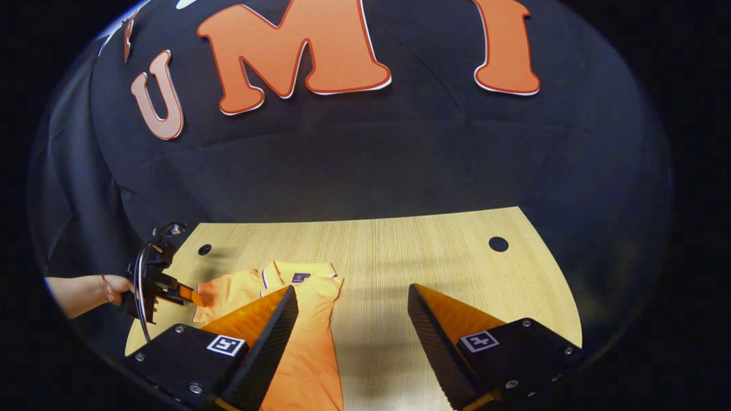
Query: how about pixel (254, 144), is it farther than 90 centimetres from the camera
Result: nope
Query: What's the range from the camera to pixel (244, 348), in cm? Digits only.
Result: 6.2
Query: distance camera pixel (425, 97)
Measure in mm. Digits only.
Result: 339
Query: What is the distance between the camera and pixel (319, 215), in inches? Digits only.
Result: 23.7
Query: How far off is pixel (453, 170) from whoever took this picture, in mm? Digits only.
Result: 460
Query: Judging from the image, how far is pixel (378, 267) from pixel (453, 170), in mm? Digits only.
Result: 297
